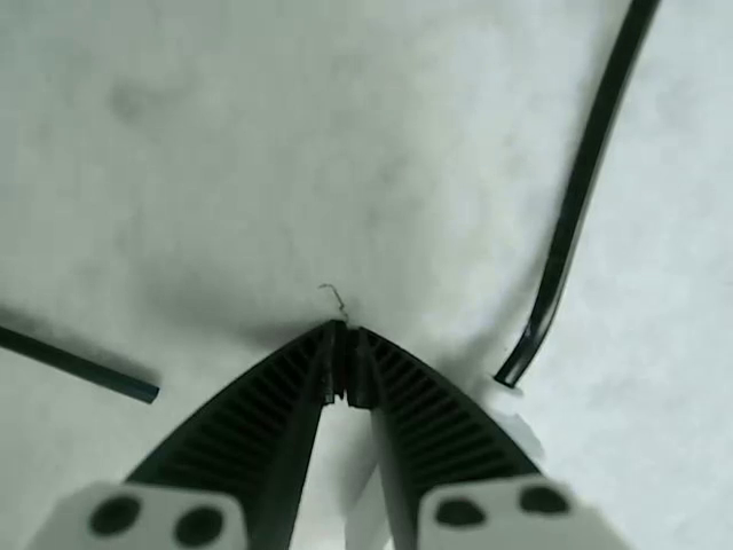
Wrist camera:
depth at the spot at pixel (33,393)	14cm
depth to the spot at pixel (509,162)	14cm
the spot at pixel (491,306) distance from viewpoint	15cm
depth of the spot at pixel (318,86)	13cm
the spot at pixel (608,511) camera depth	17cm
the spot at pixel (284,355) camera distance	12cm
